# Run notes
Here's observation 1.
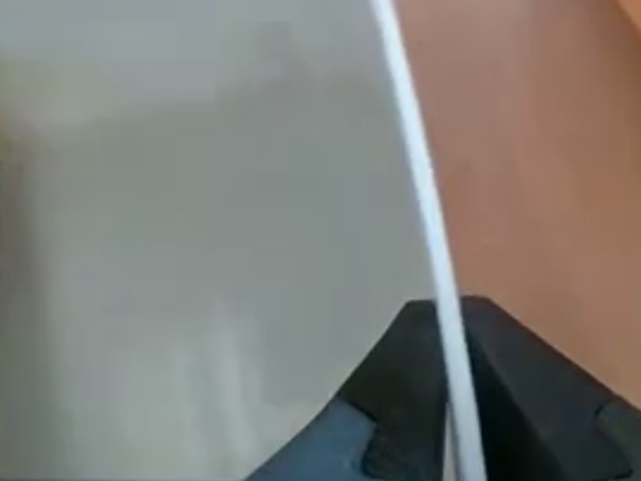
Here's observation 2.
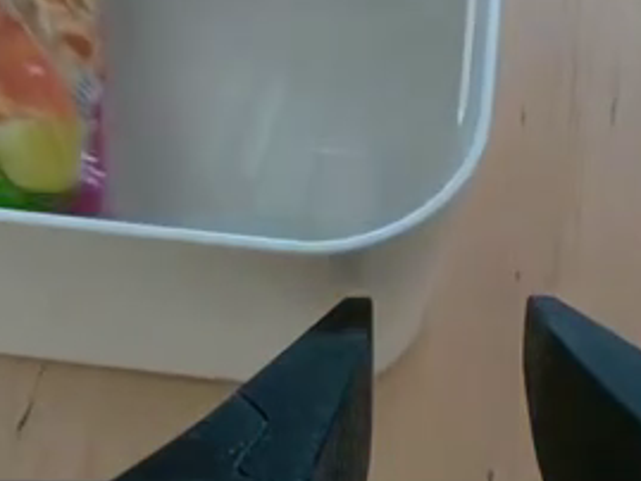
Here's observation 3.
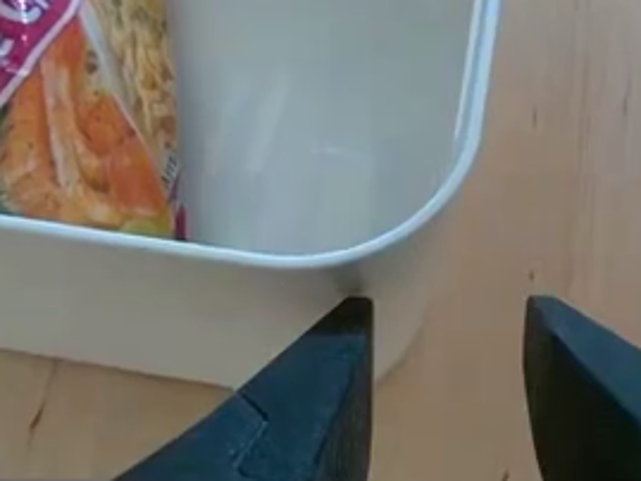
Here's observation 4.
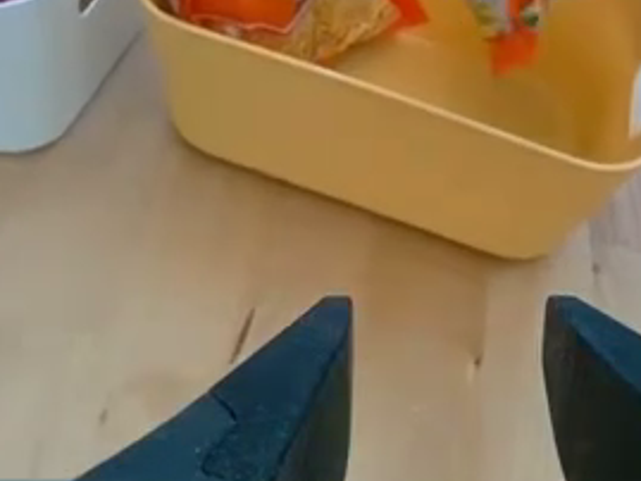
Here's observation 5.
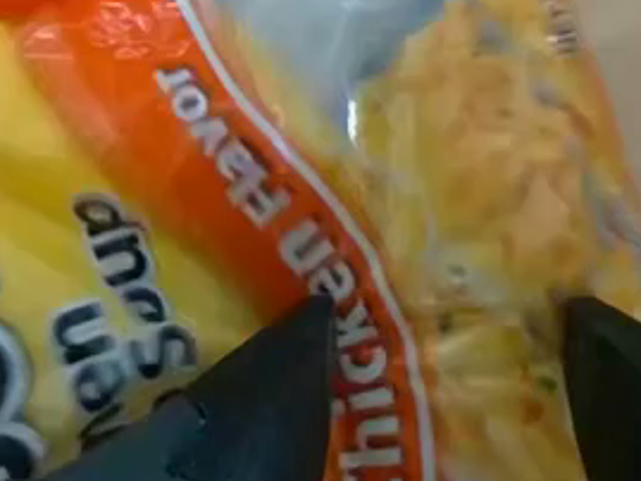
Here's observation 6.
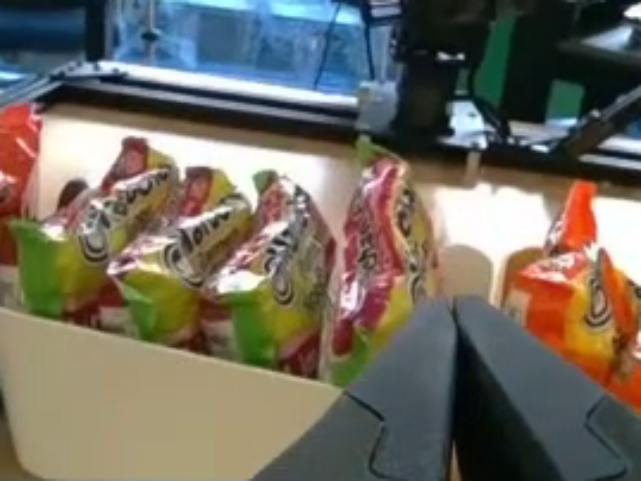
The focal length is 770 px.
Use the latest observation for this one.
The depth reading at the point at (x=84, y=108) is 779 millimetres.
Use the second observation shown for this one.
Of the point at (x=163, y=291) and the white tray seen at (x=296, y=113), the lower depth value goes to the point at (x=163, y=291).
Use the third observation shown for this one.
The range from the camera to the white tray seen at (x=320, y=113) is 204 millimetres.
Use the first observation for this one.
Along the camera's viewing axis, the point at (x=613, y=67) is 150 millimetres out.
